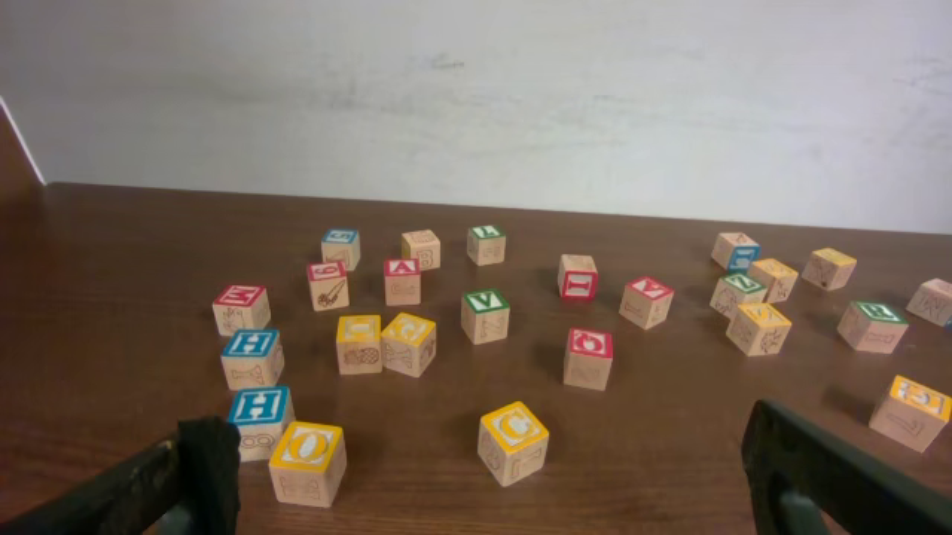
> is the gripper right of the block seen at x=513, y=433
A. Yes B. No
B
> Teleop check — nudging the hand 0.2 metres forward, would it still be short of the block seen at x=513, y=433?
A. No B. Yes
A
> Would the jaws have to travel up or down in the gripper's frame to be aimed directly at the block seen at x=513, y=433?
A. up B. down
B
